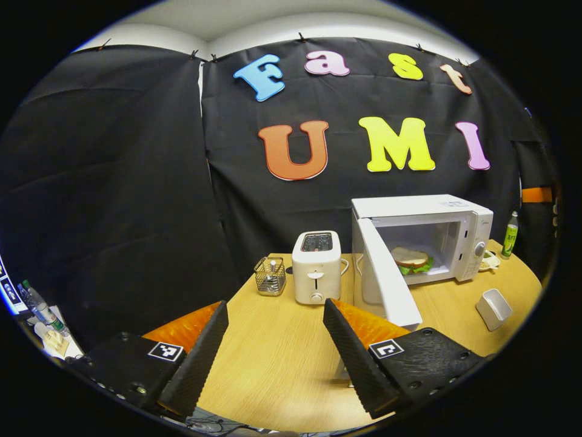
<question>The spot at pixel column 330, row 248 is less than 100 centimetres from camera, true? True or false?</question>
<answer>True.</answer>
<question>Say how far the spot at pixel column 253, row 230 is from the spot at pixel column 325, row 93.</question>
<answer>~80.1 centimetres.</answer>
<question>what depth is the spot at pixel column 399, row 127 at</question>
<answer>~68.9 centimetres.</answer>
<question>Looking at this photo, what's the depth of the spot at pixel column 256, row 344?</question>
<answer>~32.5 centimetres.</answer>
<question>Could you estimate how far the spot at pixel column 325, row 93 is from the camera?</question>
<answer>~70.3 centimetres.</answer>
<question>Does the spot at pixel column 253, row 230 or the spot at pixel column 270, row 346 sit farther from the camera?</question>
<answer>The spot at pixel column 253, row 230.</answer>
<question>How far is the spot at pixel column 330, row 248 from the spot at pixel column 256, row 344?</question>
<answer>~30.5 centimetres.</answer>
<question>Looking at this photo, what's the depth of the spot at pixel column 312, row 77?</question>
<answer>~67.7 centimetres.</answer>
